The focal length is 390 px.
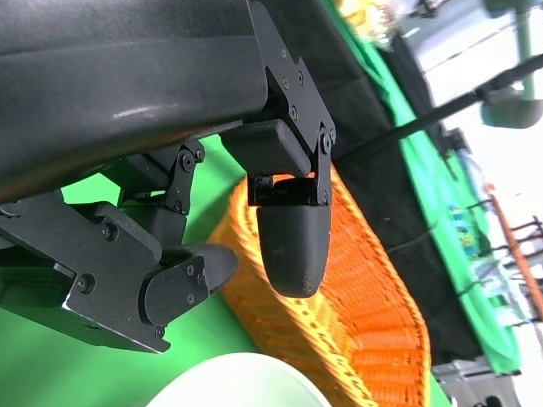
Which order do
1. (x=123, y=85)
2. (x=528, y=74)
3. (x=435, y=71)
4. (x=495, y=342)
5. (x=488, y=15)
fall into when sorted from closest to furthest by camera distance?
(x=123, y=85) → (x=528, y=74) → (x=495, y=342) → (x=488, y=15) → (x=435, y=71)

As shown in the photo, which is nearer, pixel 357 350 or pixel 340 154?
pixel 357 350

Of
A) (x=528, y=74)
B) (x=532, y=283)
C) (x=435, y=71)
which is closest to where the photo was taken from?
(x=528, y=74)

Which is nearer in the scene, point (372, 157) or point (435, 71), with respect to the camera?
point (372, 157)

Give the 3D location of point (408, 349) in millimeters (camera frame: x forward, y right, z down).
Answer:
(449, 160, 170)

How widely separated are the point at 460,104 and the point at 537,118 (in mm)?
751

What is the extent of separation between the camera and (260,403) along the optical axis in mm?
246

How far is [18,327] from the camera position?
0.691ft

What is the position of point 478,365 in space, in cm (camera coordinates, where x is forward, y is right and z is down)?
(96.3, 52.4, 41.0)

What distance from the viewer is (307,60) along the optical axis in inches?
30.79

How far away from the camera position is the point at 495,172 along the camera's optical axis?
1.819 metres

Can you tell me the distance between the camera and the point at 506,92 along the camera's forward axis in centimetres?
130.3

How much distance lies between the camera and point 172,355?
11.00 inches

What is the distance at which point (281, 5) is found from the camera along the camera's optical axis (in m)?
0.745

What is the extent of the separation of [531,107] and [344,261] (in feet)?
3.710

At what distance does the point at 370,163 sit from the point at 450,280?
331 millimetres

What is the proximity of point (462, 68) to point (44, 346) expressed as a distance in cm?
182.2

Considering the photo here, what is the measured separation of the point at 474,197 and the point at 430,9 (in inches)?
25.41

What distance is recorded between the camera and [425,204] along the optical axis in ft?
2.735

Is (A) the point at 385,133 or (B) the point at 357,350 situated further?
(A) the point at 385,133

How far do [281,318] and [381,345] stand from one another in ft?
0.709

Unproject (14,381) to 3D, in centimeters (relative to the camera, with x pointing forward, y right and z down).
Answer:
(19.9, -13.3, 9.2)

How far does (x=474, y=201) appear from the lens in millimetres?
1338
